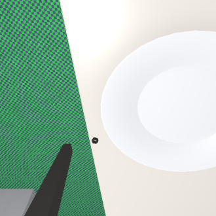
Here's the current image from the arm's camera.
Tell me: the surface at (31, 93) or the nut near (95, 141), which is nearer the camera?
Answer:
The nut near (95, 141)
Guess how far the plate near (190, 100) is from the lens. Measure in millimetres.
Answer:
~336 mm
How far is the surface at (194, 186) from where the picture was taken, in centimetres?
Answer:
~45.8 cm
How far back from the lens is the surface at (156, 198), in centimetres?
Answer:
~49.1 cm
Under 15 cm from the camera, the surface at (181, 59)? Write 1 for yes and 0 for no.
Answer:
0
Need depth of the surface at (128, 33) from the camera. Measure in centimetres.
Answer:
~29.2 cm
